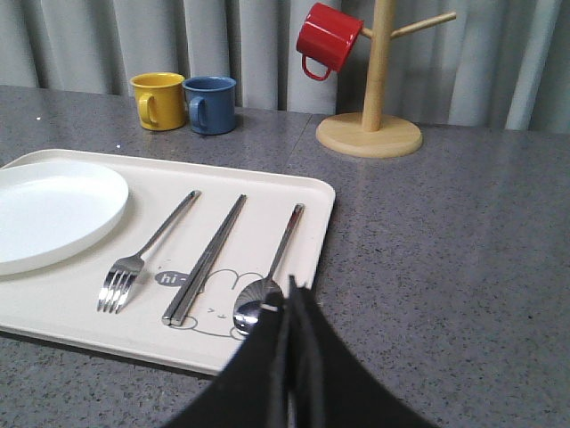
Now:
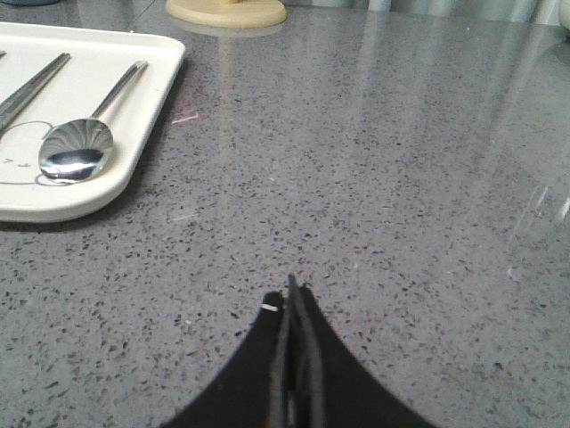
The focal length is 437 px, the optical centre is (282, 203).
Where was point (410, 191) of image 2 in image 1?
[537, 378]
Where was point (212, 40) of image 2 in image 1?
[355, 174]
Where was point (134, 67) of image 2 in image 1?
[295, 212]
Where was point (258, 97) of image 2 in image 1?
[396, 247]
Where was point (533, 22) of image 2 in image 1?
out of view
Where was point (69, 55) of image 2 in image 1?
[245, 197]
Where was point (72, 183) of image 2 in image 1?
hidden
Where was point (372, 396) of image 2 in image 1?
on the gripper
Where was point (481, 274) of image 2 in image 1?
out of view
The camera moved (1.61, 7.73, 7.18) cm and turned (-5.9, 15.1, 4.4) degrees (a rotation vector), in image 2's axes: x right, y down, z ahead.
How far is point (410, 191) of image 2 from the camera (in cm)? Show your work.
Same point in image 1: (537, 378)
Lens distortion: small
Without the rotation = (537, 378) rotated by (5.9, -15.1, -4.4) degrees = (404, 299)
Disparity in y = 299 - 191 = 108 px
Pixels from centre = 299 - 203 = 96 px
Depth = (focal length * move down - pixels from centre * move ahead) / disparity = (437 * 7.73 - 96 * 7.18) / 108 = (3378.01 - 689.28) / 108 = 2688.73 / 108 = 24.9 cm
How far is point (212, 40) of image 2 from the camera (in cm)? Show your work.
Same point in image 1: (355, 174)
Lens distortion: small
Without the rotation = (355, 174) rotated by (5.9, -15.1, -4.4) degrees = (235, 127)
Disparity in y = 127 - 40 = 87 px
Pixels from centre = 127 - 203 = -76 px
Depth = (focal length * move down - pixels from centre * move ahead) / disparity = (437 * 7.73 - (-76) * 7.18) / 87 = (3378.01 - (-545.68)) / 87 = 3923.69 / 87 = 45.1 cm
